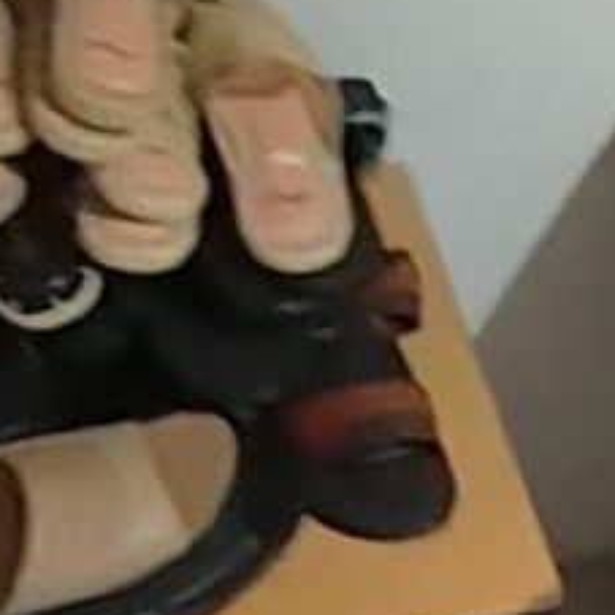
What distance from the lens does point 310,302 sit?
2.971 feet

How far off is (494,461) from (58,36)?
424 mm

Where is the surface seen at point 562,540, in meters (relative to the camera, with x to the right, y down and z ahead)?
(0.269, 0.246, 1.667)

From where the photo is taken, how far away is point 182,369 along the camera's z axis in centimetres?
92.1

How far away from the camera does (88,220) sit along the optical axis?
0.824 metres

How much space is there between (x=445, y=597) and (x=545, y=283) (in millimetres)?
492

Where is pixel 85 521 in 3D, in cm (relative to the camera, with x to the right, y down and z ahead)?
(-12.2, 11.7, 84.9)

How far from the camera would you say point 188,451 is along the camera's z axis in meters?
0.872

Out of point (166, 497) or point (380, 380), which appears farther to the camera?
point (380, 380)

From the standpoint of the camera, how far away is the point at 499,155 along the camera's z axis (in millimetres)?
1272

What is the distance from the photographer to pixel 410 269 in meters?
1.045

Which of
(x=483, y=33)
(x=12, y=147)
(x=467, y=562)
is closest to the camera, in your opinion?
(x=12, y=147)

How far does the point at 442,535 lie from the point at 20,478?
277 millimetres

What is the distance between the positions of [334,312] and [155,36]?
0.662ft

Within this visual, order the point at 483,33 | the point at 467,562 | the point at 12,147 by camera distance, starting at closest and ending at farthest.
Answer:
the point at 12,147 < the point at 467,562 < the point at 483,33

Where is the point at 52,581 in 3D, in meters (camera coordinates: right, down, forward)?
(-0.139, 0.149, 0.842)

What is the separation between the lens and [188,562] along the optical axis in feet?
2.919

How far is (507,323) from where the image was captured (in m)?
1.434

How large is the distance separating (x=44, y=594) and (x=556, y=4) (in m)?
0.601

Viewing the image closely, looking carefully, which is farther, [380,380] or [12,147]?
[380,380]

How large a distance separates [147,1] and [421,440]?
327 millimetres

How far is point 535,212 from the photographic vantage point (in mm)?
1318
